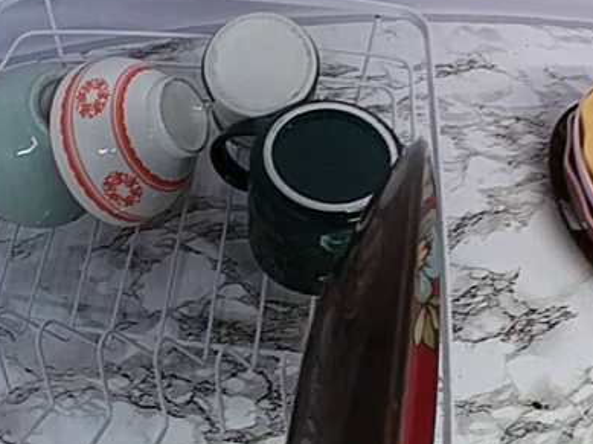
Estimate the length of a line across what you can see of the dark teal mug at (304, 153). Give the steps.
True size ≈ 9.8 cm
Edges: (250, 246), (334, 103)
Size in the image = √((334 − 250)² + (246 − 103)²) = 166 px
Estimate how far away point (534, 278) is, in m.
0.36
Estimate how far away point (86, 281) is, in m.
0.34
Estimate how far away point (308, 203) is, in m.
0.25
